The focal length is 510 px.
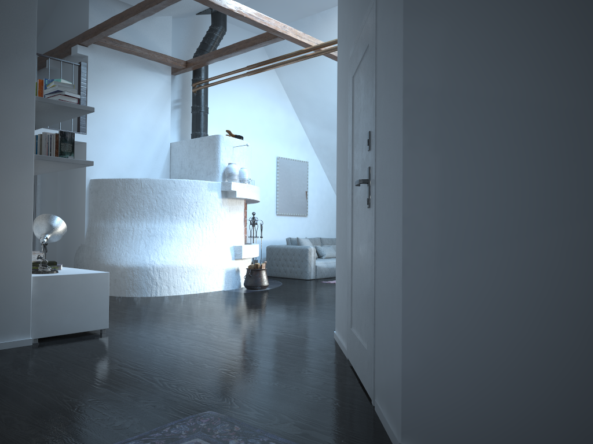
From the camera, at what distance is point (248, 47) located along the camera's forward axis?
24.1 feet

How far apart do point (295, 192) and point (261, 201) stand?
989 mm

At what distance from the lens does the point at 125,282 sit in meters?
6.66

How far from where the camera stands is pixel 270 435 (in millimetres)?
2137

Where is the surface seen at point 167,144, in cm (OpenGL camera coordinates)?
(-209, 126, -834)

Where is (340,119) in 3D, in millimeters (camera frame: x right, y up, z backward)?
(343, 792, -3981)

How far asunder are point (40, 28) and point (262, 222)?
505 cm

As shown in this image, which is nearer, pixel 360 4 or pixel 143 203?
pixel 360 4

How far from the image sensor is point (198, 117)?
847cm

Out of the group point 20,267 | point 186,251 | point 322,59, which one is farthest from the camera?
point 322,59

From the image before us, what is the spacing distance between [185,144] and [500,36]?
6.86 m

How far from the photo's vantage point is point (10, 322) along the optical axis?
12.2 feet

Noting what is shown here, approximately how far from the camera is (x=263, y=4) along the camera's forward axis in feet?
28.8

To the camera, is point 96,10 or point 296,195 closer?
point 96,10

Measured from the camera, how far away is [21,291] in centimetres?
377

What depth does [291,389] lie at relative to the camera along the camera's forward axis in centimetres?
277

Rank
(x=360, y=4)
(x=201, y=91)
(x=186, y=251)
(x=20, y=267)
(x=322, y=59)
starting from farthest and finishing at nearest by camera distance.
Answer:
(x=322, y=59)
(x=201, y=91)
(x=186, y=251)
(x=20, y=267)
(x=360, y=4)

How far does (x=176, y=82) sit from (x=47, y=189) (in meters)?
2.72

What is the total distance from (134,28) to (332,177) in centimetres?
541

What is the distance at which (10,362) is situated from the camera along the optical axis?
3.29 m

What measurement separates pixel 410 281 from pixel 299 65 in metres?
8.78

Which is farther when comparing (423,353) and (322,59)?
(322,59)

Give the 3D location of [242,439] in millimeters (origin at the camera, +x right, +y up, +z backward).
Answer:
(-218, -887, -2090)
